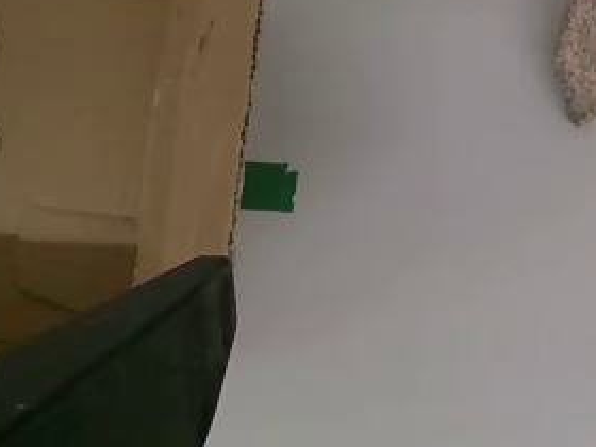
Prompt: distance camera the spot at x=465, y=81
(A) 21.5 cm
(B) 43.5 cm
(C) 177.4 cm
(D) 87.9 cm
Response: B

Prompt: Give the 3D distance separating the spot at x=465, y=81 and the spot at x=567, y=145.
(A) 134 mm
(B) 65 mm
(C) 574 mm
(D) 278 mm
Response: B

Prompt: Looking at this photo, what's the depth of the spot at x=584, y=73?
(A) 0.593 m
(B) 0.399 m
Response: B

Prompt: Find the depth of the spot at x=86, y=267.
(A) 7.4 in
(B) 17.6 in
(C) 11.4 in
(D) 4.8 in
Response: B

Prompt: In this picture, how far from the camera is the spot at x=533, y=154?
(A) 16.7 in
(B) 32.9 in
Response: A

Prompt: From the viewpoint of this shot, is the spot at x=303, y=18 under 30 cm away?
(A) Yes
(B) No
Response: B

